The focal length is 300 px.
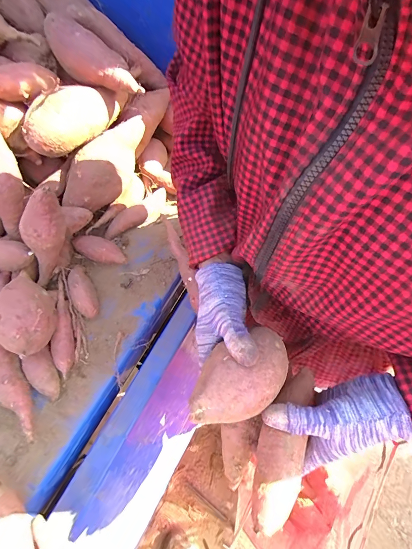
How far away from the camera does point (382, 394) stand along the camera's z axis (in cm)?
27.5

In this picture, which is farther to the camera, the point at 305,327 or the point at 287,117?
the point at 305,327

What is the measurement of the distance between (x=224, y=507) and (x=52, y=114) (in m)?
1.298

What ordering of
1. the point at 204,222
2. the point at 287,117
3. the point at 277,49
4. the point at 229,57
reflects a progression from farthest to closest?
the point at 204,222, the point at 229,57, the point at 287,117, the point at 277,49

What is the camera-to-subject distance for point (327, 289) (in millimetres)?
253

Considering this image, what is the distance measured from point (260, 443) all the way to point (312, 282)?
0.542 ft

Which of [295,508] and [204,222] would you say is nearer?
[204,222]

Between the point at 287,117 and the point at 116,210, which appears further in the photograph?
the point at 116,210

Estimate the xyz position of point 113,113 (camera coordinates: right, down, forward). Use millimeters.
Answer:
(-150, -263, 487)

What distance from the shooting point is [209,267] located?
0.338 m

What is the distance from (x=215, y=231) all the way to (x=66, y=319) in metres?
0.287

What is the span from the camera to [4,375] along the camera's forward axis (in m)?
0.404

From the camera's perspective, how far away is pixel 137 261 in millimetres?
533

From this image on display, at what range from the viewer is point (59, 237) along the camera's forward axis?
439 millimetres

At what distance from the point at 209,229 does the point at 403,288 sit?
20.2cm

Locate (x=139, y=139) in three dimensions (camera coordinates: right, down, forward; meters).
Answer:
(-0.115, -0.232, 0.510)

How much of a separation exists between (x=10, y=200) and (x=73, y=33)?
0.824 ft

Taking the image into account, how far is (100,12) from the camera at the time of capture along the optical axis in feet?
1.643

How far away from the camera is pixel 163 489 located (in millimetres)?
673

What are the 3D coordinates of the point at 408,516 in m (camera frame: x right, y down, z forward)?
(0.720, 0.862, 1.058)

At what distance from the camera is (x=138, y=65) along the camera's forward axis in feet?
1.661

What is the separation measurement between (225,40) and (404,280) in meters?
0.206

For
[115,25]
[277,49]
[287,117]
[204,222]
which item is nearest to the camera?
[277,49]
